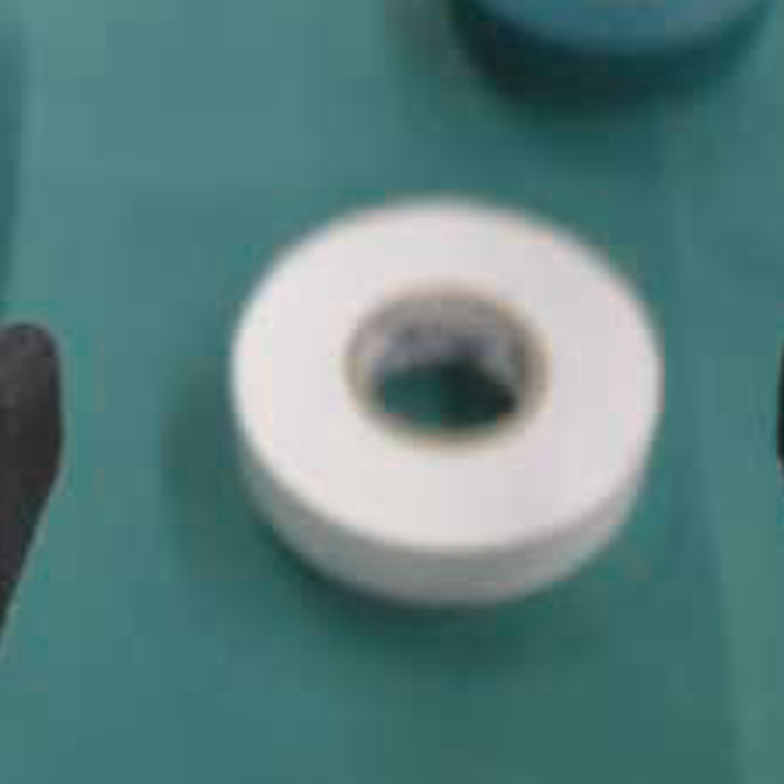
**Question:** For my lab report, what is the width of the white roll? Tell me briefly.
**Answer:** The width of the white roll is 3.0 inches.

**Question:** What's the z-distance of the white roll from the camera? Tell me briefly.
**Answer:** From the viewpoint of this photo, the white roll is 14.9 inches away.

